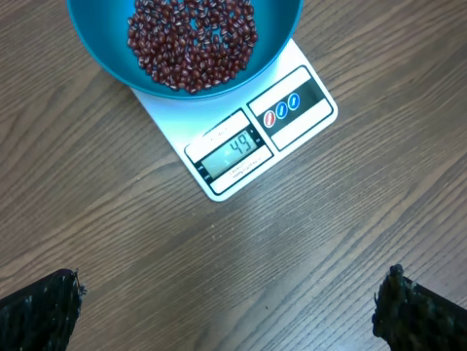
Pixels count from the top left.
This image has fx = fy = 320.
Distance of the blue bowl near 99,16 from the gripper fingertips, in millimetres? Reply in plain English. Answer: From the end effector fingertips to the blue bowl near 99,16 it is 247 millimetres.
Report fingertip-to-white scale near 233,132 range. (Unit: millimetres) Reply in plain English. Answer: From the fingertips, the distance to the white scale near 233,132 comes to 218 millimetres.
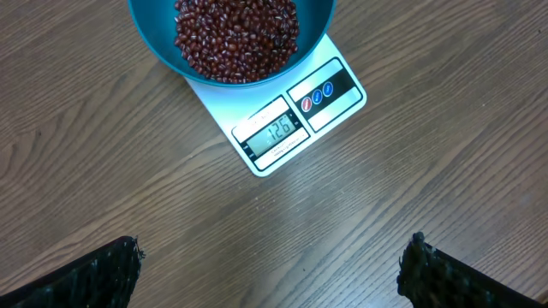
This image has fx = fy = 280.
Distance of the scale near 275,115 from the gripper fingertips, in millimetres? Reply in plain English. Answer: From the end effector fingertips to the scale near 275,115 it is 218 millimetres.
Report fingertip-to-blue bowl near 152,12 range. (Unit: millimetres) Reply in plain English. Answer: From the fingertips, the distance to the blue bowl near 152,12 comes to 243 millimetres.
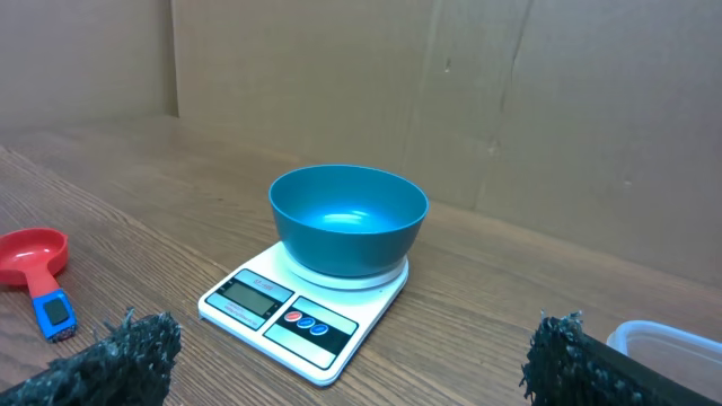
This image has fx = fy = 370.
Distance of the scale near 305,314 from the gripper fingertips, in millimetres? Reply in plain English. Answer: From the end effector fingertips to the scale near 305,314 it is 256 millimetres.
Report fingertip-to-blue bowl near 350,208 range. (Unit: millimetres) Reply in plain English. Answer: From the fingertips, the distance to the blue bowl near 350,208 comes to 372 millimetres.
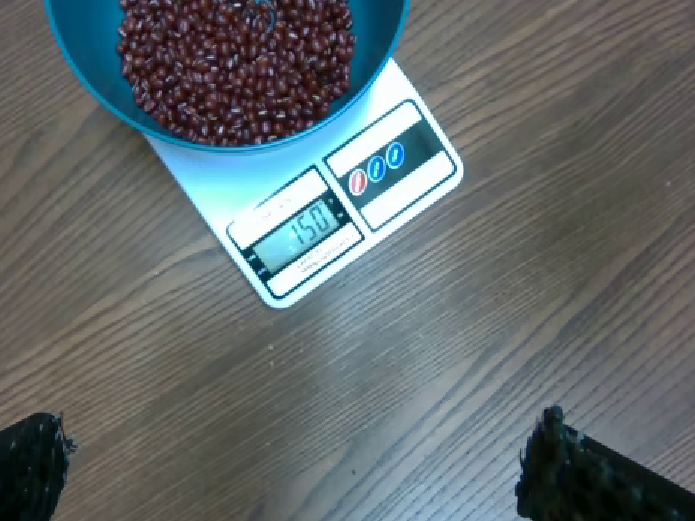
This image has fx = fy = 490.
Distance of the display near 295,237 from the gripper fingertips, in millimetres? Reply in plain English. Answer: From the end effector fingertips to the display near 295,237 it is 214 millimetres.
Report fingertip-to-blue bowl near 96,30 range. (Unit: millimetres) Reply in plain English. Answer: From the fingertips, the distance to the blue bowl near 96,30 comes to 247 millimetres.
